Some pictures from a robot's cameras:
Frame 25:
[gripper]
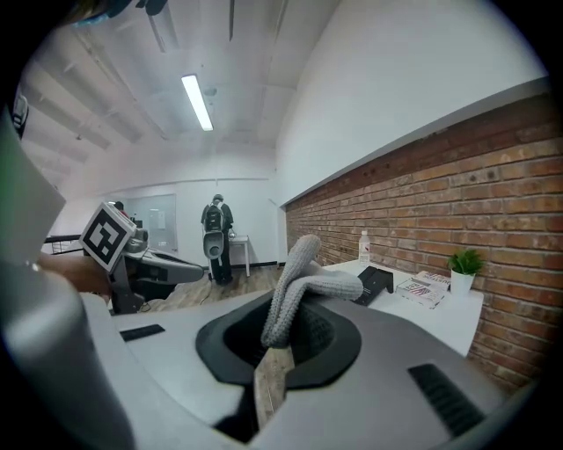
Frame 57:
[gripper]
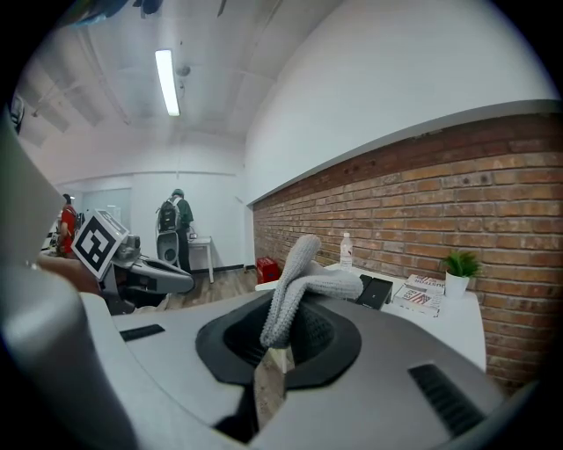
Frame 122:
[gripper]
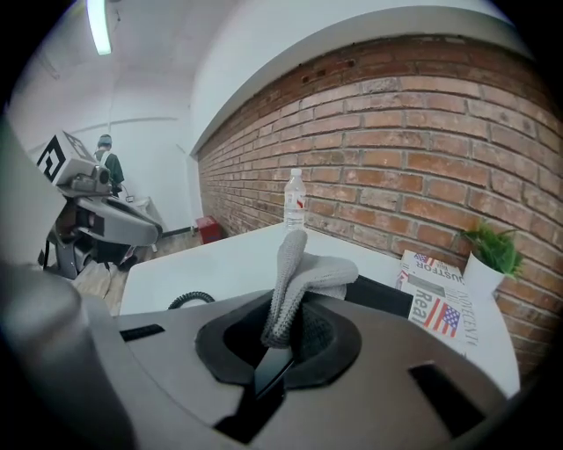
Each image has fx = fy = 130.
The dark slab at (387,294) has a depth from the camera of 10 centimeters.
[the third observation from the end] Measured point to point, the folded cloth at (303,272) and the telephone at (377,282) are 49 centimeters apart.
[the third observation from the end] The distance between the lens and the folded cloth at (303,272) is 10 centimeters.
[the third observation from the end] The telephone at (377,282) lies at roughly 41 centimeters from the camera.
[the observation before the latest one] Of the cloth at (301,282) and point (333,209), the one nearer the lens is the cloth at (301,282).
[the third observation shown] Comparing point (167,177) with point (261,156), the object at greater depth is point (167,177).
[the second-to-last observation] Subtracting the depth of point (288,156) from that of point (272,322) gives -112 centimeters.
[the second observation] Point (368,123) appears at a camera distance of 50 centimeters.
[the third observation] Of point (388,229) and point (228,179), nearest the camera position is point (388,229).
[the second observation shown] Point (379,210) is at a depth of 63 centimeters.
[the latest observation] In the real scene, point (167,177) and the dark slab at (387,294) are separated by 286 centimeters, point to point.
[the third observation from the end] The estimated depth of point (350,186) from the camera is 101 centimeters.
